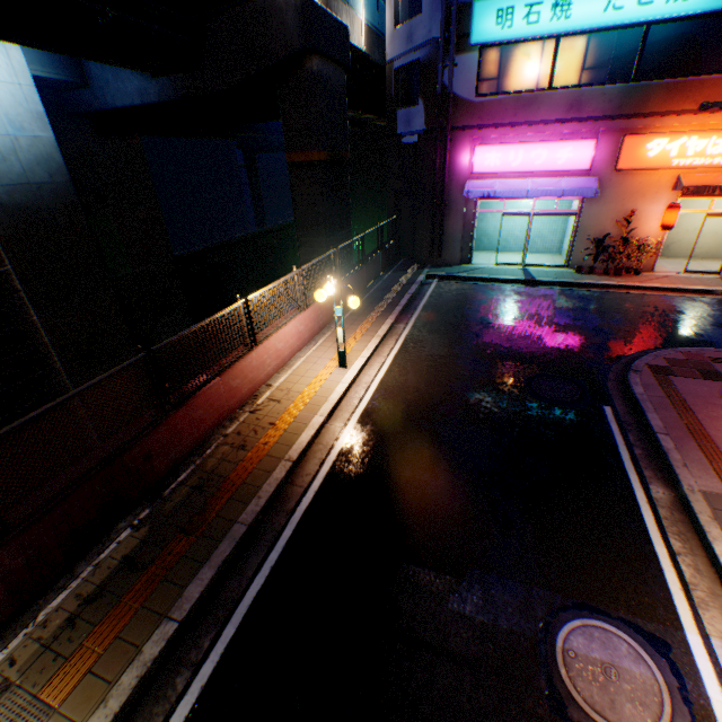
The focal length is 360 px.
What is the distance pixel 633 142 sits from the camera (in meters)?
13.7

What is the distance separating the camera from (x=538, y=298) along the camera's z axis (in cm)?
1402

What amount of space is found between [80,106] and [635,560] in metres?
22.7

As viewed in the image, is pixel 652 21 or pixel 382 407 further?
pixel 652 21

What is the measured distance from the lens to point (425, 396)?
855cm

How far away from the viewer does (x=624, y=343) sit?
1048 centimetres

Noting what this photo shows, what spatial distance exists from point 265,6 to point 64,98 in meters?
10.2

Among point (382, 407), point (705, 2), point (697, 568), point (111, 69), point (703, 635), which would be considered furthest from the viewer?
point (111, 69)

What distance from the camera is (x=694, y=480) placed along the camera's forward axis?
5.84 metres

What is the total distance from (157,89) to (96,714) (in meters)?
17.7

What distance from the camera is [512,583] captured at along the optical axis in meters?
4.75

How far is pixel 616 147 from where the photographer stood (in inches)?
552

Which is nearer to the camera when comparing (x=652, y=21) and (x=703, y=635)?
(x=703, y=635)

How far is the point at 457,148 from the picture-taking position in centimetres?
1556

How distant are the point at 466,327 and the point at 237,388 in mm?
7557

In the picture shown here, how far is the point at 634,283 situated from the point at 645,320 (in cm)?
358

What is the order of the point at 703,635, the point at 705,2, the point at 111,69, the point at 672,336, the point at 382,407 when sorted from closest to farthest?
the point at 703,635
the point at 382,407
the point at 672,336
the point at 705,2
the point at 111,69

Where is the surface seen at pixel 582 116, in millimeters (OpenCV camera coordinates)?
(8434, -9292, 13734)

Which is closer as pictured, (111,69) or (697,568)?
(697,568)

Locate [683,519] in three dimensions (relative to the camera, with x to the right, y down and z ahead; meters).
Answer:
(4.85, 2.39, 5.44)

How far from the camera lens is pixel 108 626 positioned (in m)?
4.30

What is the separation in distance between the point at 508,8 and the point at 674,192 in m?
9.28

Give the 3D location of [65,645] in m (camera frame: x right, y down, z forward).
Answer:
(-3.39, 3.27, 4.15)
